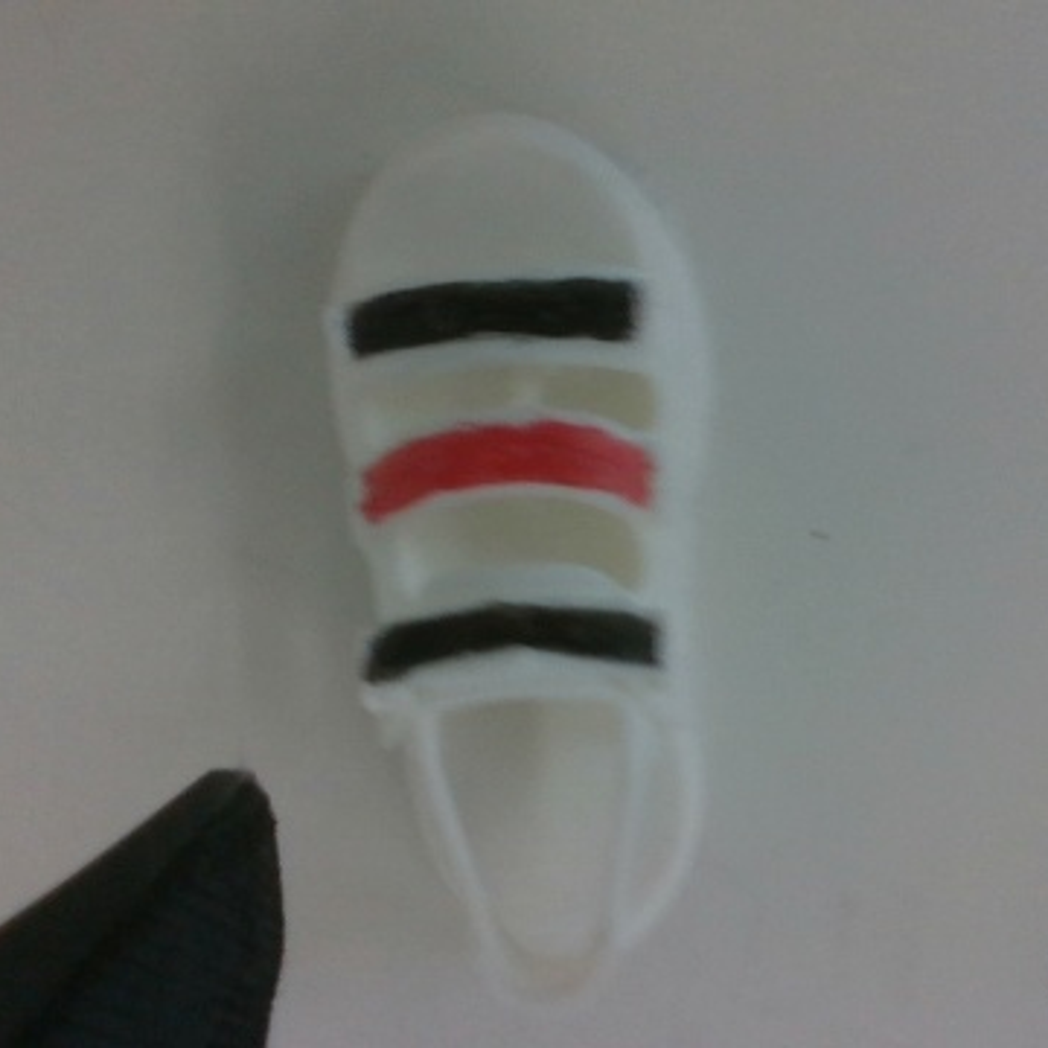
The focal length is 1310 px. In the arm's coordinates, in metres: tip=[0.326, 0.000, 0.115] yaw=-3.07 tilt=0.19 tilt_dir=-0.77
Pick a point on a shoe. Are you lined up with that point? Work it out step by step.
Shoe: pixel (516, 333)
Where the gripper would land: (717, 578)
Gap right in the picture ≈ -0.030 m
Gap up in the picture ≈ 0.042 m
Picture right, in the arm's axes = (cos(yaw), sin(yaw)) = (cos(-3.07), sin(-3.07)) = (-0.997, -0.072)
Picture up, in the arm's axes = (-sin(yaw), cos(yaw)) = (0.072, -0.997)
Move = gap right * picture right + gap up * picture up = -0.030 * (-0.997, -0.072) + 0.042 * (0.072, -0.997) = (0.033, -0.040) m
New position = tip + move = (0.326, 0.000) + (0.033, -0.040) = (0.359, -0.040) m
Length of the move = sqrt(0.033^2 + (-0.040)^2) = 0.052 m
Lined up (within 0.02 m)? 0.052 >= 0.02, so no
